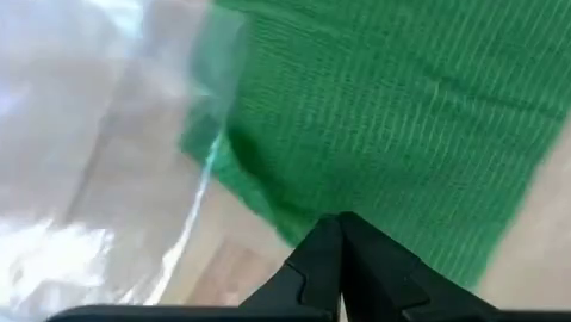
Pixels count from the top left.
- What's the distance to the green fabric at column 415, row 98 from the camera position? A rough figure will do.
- 11 cm
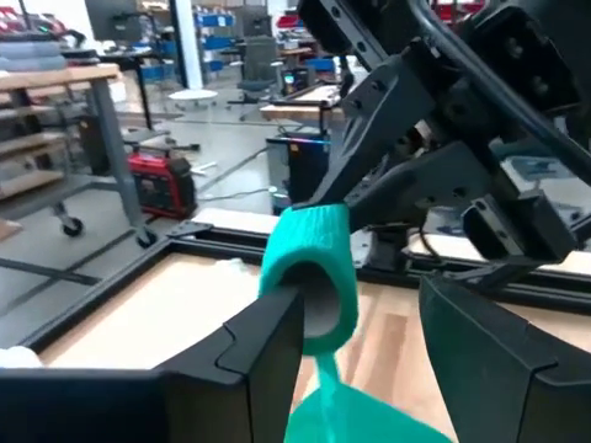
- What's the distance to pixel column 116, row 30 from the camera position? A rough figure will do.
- 392 cm
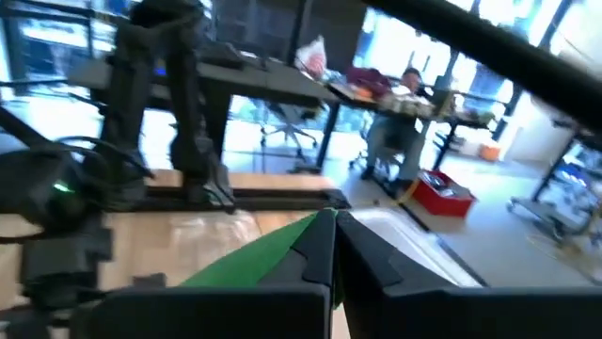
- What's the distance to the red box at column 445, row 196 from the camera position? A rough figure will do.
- 278 cm
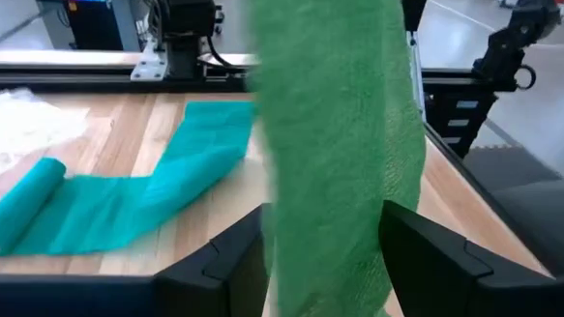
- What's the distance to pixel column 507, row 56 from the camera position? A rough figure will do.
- 58 cm
